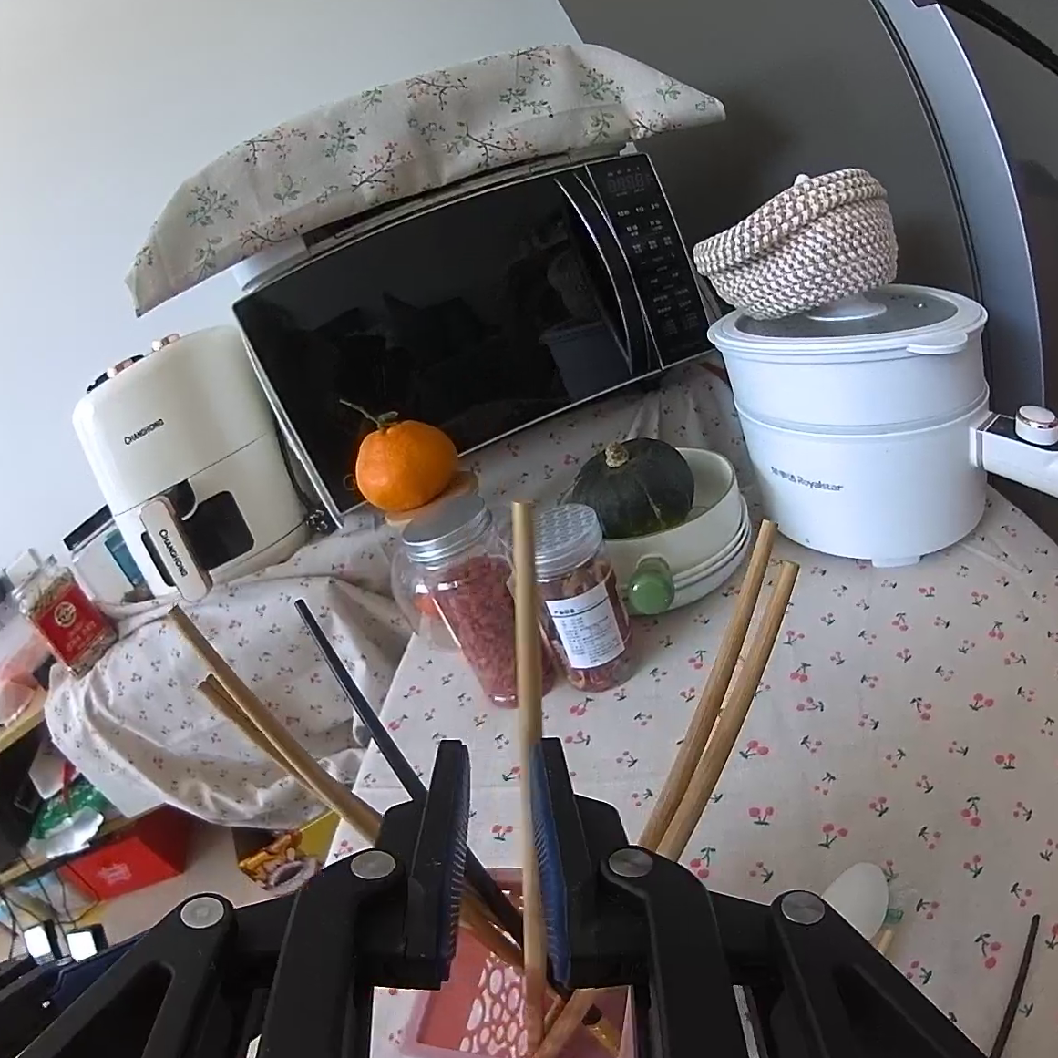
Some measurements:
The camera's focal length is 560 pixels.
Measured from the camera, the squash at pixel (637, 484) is 39.6 centimeters away.
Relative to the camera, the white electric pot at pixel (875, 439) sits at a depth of 29.2 centimeters.
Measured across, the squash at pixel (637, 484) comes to 9.5 centimeters.
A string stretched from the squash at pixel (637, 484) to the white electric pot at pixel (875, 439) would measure 17.7 centimeters.
